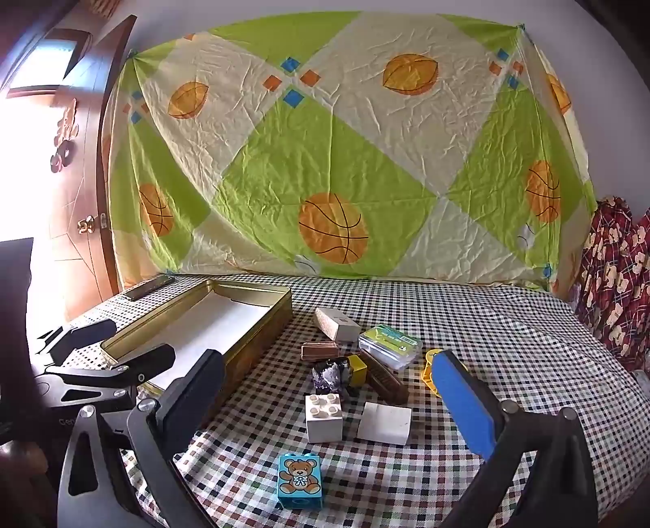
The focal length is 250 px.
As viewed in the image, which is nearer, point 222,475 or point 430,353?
point 222,475

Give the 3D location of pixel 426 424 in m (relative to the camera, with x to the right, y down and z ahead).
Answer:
(0.099, 0.145, 0.207)

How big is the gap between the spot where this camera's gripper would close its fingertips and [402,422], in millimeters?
131

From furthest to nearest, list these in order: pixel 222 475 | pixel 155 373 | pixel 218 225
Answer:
pixel 218 225 → pixel 222 475 → pixel 155 373

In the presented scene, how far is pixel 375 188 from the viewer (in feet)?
1.618

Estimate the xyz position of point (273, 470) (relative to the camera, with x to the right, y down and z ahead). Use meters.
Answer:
(-0.047, 0.163, 0.164)

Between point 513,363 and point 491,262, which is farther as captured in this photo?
point 491,262

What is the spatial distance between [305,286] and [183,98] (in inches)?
24.08

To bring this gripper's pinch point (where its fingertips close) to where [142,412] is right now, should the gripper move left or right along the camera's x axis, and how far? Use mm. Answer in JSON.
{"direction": "left", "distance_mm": 62}

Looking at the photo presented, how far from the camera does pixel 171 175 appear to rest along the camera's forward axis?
0.543 m

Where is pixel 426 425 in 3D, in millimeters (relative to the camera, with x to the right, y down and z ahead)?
(99, 146, 205)

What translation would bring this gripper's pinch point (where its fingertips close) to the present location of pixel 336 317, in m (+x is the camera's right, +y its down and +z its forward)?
(0.012, 0.020, 0.240)

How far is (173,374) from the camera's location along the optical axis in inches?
10.36

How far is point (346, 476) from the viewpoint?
0.525 feet

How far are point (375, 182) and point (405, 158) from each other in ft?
0.285

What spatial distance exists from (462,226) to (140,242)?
3.001 ft

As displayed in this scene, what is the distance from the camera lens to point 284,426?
0.704 feet

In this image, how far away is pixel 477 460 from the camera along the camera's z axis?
0.495 feet

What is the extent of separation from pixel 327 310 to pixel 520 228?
501mm

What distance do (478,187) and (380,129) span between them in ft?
0.826

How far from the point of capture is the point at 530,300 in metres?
0.423

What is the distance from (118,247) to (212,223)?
38.6cm

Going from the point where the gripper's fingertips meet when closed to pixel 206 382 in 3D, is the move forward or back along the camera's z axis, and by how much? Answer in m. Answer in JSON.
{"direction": "back", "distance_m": 0.046}

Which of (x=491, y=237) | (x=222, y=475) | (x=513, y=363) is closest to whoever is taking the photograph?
(x=222, y=475)

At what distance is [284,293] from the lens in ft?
1.418

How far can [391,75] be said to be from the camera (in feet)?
1.312

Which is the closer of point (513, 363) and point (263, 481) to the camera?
point (263, 481)
